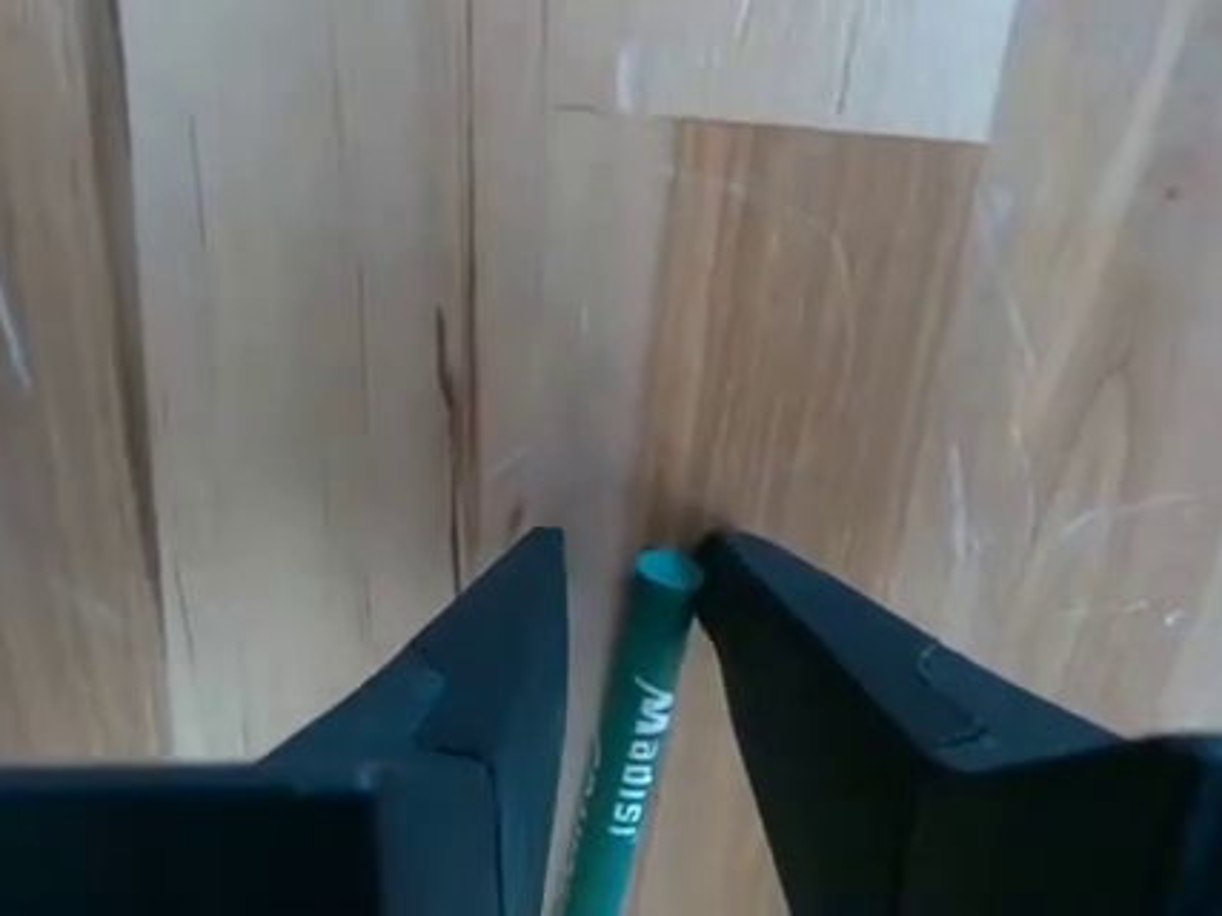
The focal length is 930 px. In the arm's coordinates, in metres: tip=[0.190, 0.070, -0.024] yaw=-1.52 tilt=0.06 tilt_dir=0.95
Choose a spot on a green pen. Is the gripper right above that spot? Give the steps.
Green pen: pixel (636, 717)
Spot straight below the gripper: (647, 562)
Gap right in the image ≈ -0.001 m
Gap up in the image ≈ -0.016 m
Image right, in the arm's axes = (cos(yaw), sin(yaw)) = (cos(-1.52), sin(-1.52)) = (0.051, -0.999)
Image up, in the arm's axes = (-sin(yaw), cos(yaw)) = (0.999, 0.051)
Move = gap right · image right + gap up · image up = -0.001 · (0.051, -0.999) + (-0.016) · (0.999, 0.051) = (-0.016, 0.000) m
Goal = tip + move = (0.190, 0.070) + (-0.016, 0.000) = (0.174, 0.070) m
Distance to move = √((-0.016)² + 0.000²) = 0.016 m
Lined up (within 0.02 m)? 0.016 < 0.02, so yes
